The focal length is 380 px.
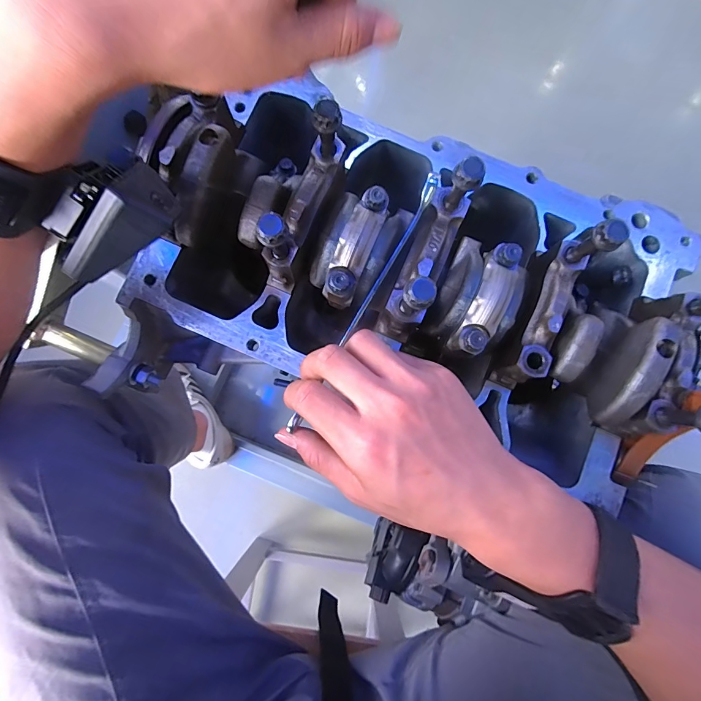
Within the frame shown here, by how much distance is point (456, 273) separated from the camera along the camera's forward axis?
0.244 meters

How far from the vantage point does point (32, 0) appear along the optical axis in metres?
0.115

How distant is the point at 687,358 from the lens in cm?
23.4

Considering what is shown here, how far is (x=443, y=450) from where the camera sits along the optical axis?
0.190 m

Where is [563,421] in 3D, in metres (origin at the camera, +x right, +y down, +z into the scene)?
(0.179, 0.059, 0.316)

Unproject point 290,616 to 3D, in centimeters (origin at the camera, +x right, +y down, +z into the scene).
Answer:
(-13.3, 58.9, 83.1)

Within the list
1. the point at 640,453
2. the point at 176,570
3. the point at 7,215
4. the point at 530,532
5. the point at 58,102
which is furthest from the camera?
the point at 176,570

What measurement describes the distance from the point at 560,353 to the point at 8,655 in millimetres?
412

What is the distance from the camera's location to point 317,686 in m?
0.374

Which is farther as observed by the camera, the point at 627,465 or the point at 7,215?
the point at 627,465

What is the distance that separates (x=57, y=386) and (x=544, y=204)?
39.2cm

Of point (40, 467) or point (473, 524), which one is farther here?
point (40, 467)

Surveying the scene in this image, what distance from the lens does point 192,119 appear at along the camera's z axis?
9.62 inches

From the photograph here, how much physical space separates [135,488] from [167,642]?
127mm

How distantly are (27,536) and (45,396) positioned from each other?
9.0 cm

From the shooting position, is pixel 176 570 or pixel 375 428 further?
pixel 176 570

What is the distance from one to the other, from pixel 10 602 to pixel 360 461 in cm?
25.8

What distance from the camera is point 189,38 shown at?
0.134m

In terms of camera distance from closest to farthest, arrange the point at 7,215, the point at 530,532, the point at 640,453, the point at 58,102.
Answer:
the point at 58,102 < the point at 7,215 < the point at 530,532 < the point at 640,453

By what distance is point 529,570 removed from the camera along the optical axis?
0.190m

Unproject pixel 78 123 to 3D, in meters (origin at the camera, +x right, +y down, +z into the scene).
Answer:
(-0.107, -0.089, 0.148)

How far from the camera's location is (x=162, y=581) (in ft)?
1.003

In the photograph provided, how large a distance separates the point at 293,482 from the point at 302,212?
64.5 centimetres
